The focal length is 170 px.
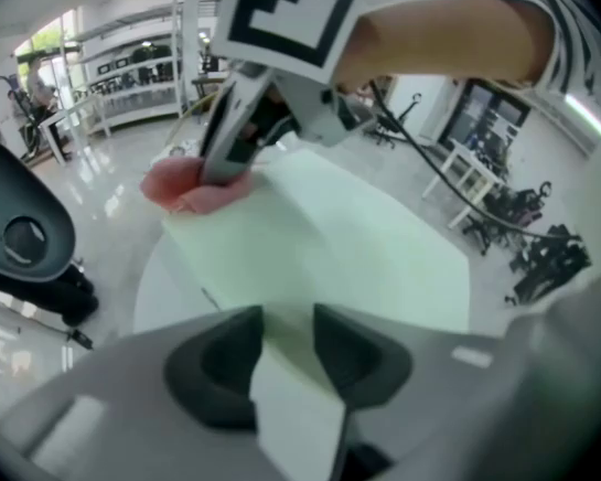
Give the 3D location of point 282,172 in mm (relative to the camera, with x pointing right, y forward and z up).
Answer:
(-22, 199, 86)

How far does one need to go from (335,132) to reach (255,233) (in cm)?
11.4

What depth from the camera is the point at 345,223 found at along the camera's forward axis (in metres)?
0.152

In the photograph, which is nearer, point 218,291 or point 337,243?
point 218,291

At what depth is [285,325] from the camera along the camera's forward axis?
108 millimetres

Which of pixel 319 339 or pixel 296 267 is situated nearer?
pixel 319 339

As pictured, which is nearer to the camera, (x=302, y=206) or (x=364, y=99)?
(x=302, y=206)

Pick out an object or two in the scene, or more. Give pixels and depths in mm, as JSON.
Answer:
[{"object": "cloth", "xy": [191, 185], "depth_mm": 134}]

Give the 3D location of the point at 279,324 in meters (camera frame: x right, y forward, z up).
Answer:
(-0.014, 0.108, -0.058)

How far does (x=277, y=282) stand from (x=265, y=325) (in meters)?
0.031

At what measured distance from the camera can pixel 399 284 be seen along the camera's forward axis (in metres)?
0.137

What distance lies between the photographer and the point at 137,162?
3.717 ft

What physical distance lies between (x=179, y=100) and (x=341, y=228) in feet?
10.241

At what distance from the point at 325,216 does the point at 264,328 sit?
10.5 cm

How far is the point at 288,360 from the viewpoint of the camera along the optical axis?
0.332ft

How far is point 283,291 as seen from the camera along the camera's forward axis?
0.117 metres

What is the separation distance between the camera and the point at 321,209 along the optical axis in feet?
0.519

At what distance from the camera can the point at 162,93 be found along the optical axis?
1.587 meters
